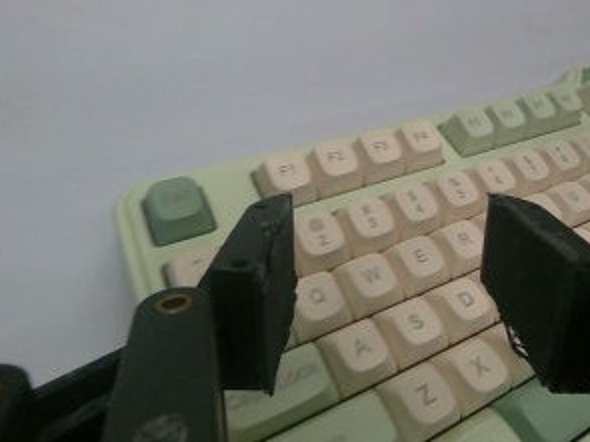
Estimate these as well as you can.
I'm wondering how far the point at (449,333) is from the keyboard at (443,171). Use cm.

My estimate is 6.9 cm.

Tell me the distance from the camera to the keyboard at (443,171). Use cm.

The camera is 16.8 cm from the keyboard at (443,171).

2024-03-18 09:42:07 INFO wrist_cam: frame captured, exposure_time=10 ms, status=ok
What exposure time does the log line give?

The log line gives an exposure time of 10 ms.

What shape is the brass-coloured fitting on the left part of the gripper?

A round ring

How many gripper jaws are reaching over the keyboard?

Two jaws

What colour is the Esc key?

Green

